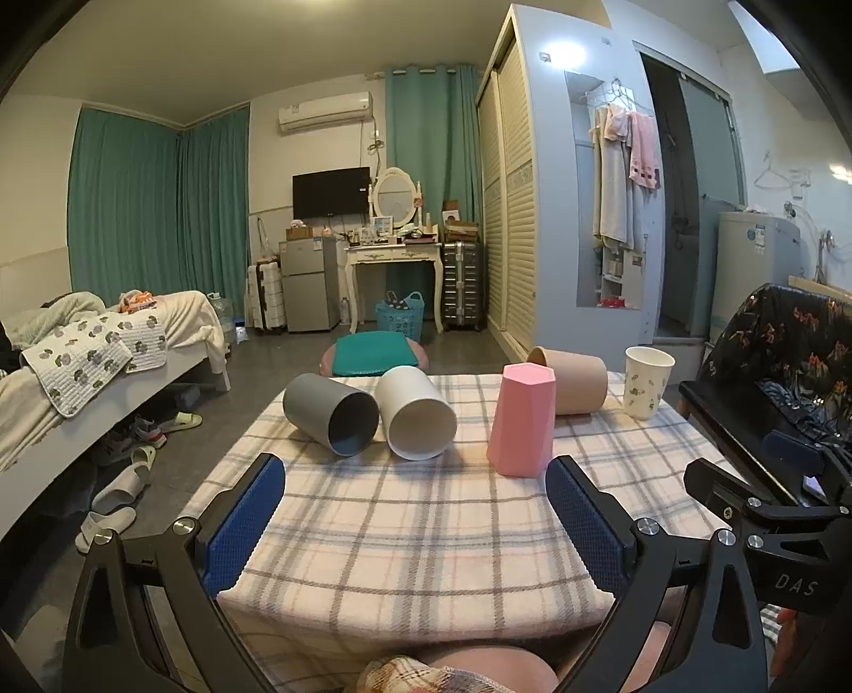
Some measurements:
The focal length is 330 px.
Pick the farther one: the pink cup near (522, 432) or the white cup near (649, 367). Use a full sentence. Of the pink cup near (522, 432) and the white cup near (649, 367), the more remote from the camera is the white cup.
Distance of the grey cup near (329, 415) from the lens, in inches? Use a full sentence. The camera sees the grey cup near (329, 415) at a depth of 12.0in.
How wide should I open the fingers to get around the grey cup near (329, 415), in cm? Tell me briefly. The width of the grey cup near (329, 415) is 6.5cm.
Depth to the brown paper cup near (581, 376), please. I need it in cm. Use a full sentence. The camera sees the brown paper cup near (581, 376) at a depth of 34.8cm.
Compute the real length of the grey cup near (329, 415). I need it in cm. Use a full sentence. From one end to the other, the grey cup near (329, 415) is roughly 11.3cm.
